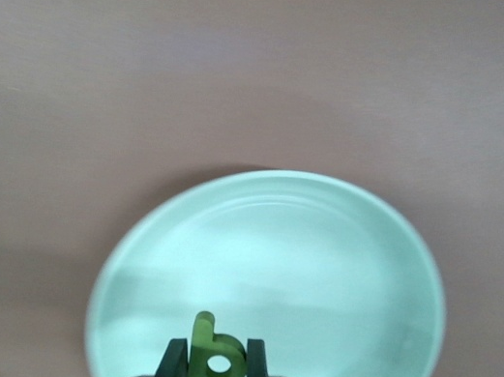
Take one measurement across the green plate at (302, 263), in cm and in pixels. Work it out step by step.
Real size ≈ 18.8 cm
Edge pixels: (99, 275), (443, 304)
Apparent size = √((443 - 99)² + (304 - 275)²) = 345 px
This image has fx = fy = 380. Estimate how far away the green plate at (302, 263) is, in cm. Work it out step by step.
Distance = focal length · real size / apparent size = 380 · 18.8 / 345 = 20.7 cm
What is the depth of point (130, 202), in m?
0.207
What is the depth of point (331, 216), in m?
0.207
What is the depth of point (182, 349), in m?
0.149
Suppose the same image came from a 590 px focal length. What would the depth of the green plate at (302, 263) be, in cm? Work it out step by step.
Distance = focal length · real size / apparent size = 590 · 18.8 / 345 = 32.2 cm
